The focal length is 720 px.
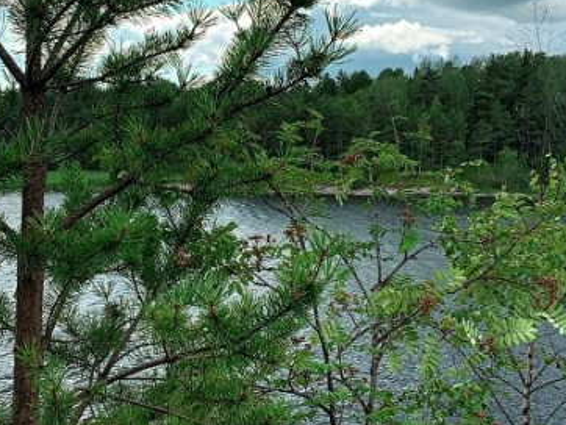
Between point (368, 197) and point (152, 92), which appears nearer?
point (152, 92)

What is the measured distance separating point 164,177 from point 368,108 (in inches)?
151

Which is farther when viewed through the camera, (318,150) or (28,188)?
(318,150)

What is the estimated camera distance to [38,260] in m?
3.29

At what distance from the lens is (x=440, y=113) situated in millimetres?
61508

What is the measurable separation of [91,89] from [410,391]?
3.34 m

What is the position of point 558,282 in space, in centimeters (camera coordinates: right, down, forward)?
(171, 43, 452)

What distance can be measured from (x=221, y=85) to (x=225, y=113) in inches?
6.2

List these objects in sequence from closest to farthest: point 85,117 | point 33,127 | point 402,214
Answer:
point 33,127 → point 85,117 → point 402,214

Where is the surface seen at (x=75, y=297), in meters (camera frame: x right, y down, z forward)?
(-1.24, 0.50, 4.35)

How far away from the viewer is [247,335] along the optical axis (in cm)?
308

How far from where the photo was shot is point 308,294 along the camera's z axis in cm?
298

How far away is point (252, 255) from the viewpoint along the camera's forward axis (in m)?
4.81

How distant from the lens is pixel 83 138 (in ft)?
11.6

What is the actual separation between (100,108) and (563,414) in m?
11.8

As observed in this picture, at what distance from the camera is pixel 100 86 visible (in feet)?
12.6

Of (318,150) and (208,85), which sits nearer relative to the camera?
(208,85)

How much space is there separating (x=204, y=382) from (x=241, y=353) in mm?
669

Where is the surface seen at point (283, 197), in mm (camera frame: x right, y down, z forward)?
(4, -106, 4869)

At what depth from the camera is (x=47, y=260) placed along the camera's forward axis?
3.19 m

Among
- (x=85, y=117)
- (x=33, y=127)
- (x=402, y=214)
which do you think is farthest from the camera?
(x=402, y=214)

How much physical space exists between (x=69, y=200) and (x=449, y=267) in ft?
7.93

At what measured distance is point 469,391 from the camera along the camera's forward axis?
17.9 ft
